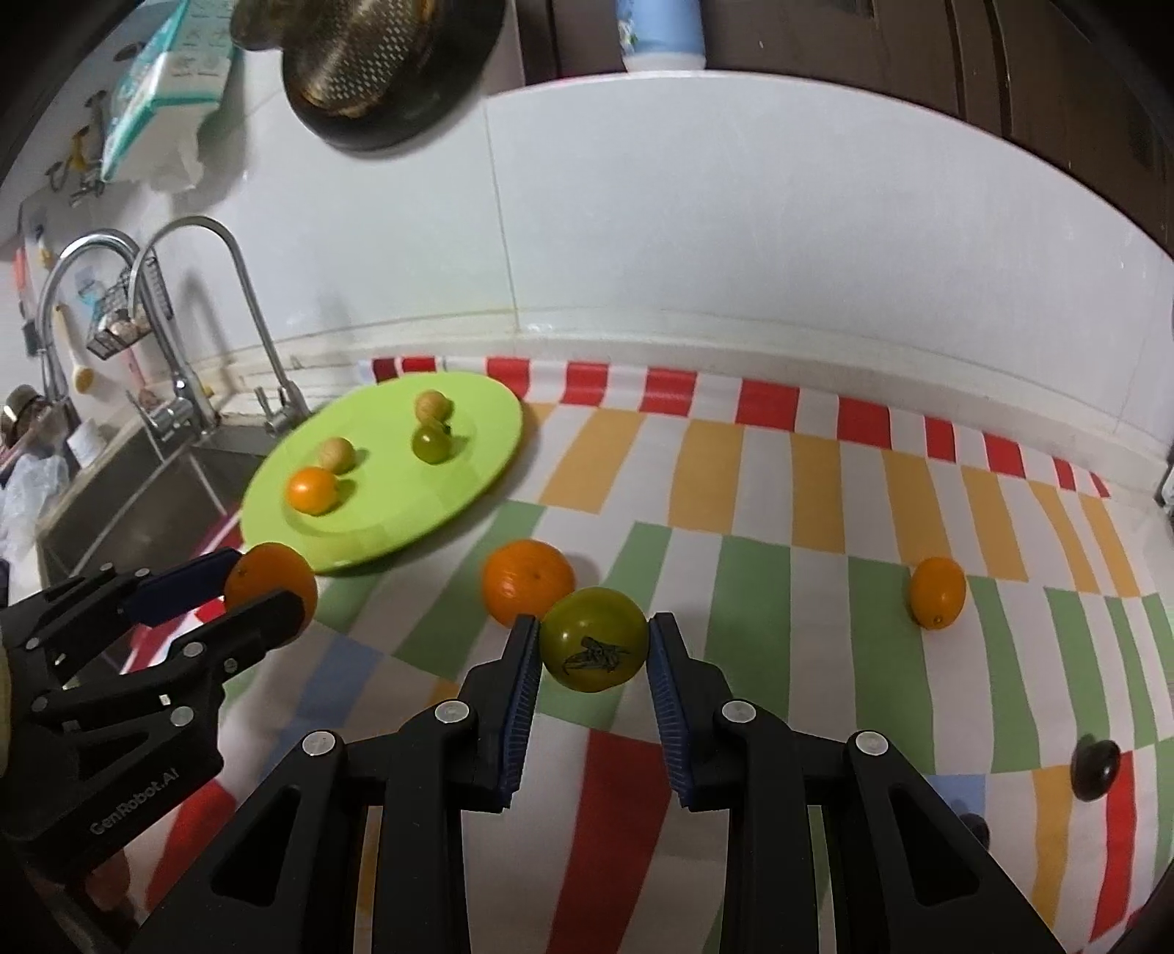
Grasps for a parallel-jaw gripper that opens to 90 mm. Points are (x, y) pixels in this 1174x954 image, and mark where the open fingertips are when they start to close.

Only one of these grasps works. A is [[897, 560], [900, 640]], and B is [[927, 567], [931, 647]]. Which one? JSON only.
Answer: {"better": "B", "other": "slips"}

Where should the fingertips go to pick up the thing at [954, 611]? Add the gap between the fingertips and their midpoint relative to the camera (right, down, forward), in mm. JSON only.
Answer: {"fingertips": [[891, 570], [967, 636]], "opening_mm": 55, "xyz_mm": [163, 47, 172]}

